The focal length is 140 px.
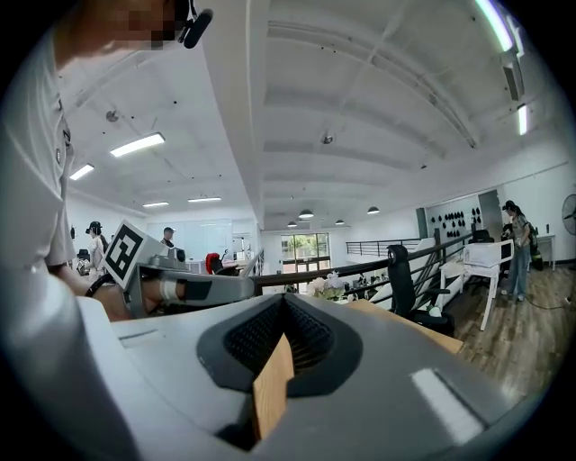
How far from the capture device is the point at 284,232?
7535 mm

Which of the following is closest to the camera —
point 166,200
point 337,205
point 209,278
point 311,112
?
point 209,278

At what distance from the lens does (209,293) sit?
0.119 m

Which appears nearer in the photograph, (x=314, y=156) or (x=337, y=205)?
(x=314, y=156)

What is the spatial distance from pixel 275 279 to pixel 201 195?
5771mm

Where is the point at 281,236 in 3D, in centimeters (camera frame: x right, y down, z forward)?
(-28.7, 46.5, 753.5)

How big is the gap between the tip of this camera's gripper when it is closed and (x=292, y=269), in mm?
7626

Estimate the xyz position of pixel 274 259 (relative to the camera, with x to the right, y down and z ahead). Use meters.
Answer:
(-0.674, 1.735, 7.288)

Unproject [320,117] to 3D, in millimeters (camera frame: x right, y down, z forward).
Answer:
(695, -2230, 2256)

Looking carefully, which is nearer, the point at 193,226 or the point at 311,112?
the point at 311,112

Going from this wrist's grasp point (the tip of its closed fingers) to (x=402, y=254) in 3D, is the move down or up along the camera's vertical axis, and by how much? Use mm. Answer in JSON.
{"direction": "down", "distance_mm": 189}

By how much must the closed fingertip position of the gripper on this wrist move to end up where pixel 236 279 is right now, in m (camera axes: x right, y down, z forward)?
(-0.047, 0.002, 0.029)

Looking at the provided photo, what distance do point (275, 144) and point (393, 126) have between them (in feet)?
9.397

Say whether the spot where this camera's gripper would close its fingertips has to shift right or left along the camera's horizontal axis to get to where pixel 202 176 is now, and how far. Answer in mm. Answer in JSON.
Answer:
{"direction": "left", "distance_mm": 2893}

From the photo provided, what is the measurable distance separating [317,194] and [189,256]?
5.980 meters

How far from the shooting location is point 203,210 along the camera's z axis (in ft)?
16.650

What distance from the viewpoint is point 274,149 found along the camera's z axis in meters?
3.212

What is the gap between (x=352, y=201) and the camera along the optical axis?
6.791 m

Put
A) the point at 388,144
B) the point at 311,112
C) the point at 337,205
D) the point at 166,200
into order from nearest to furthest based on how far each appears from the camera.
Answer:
the point at 311,112, the point at 388,144, the point at 166,200, the point at 337,205

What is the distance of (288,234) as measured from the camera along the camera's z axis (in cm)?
757.7

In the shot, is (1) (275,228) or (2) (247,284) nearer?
(2) (247,284)

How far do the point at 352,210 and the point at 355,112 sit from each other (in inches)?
234.80

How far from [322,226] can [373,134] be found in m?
5.707

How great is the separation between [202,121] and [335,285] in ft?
11.232

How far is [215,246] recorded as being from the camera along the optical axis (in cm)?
498.6

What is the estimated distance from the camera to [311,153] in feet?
11.359

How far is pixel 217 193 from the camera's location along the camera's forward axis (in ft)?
17.035
